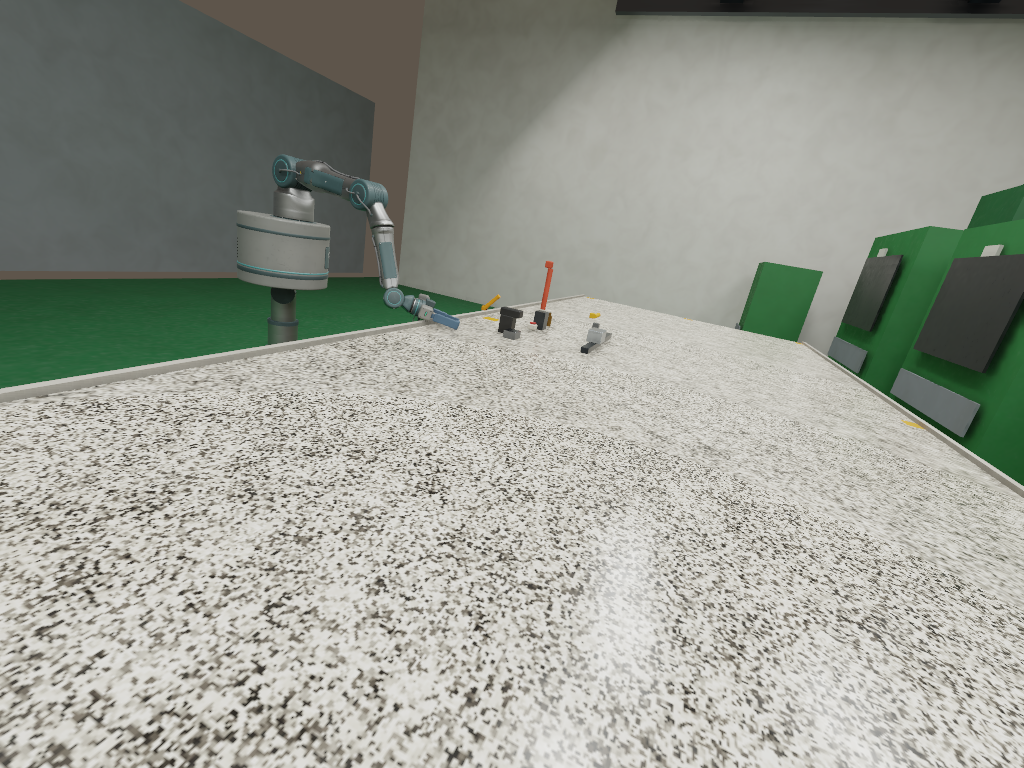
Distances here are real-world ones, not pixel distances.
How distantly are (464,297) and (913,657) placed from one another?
822.1 cm

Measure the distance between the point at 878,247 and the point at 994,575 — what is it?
525.2cm

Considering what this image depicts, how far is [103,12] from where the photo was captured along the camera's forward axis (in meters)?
4.82

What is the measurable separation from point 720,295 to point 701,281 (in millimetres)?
347

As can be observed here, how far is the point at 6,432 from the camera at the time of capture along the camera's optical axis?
60.7 cm

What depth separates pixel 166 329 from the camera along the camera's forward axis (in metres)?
3.79

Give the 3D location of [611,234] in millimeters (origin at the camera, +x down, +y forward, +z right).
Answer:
(-2371, 7161, 1578)

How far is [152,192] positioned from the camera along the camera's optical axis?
5.67 meters

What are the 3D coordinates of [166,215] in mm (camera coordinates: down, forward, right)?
(-2196, 5885, -4503)

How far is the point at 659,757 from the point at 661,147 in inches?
299.66

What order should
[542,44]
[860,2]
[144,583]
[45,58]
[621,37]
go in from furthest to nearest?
[542,44], [621,37], [860,2], [45,58], [144,583]

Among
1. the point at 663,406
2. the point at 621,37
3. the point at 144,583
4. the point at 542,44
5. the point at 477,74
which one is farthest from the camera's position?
the point at 477,74

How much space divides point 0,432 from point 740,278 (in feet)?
24.31

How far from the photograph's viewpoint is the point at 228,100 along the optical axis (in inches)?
243.94

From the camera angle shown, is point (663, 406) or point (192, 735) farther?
point (663, 406)

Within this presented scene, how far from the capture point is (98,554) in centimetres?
44.4

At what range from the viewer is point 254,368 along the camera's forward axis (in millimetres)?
984

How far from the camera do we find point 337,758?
1.034ft

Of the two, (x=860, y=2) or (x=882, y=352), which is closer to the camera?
(x=882, y=352)

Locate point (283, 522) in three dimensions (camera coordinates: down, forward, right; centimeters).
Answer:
(16.4, 53.4, -27.0)

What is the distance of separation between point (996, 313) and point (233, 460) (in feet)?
12.33

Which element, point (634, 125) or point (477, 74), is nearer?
point (634, 125)

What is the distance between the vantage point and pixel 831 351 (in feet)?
16.44
